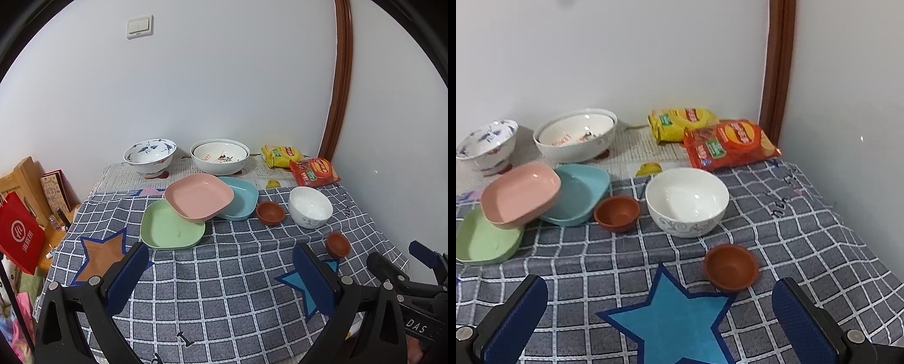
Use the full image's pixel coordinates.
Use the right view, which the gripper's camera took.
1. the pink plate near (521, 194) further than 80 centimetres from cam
no
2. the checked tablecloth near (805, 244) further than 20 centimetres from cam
yes
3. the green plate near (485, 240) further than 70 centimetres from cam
no
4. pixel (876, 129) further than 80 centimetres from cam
no
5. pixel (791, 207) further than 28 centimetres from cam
yes
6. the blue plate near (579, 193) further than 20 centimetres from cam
yes
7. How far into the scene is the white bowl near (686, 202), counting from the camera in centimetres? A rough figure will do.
43 centimetres
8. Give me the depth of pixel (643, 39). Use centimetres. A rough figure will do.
59 centimetres
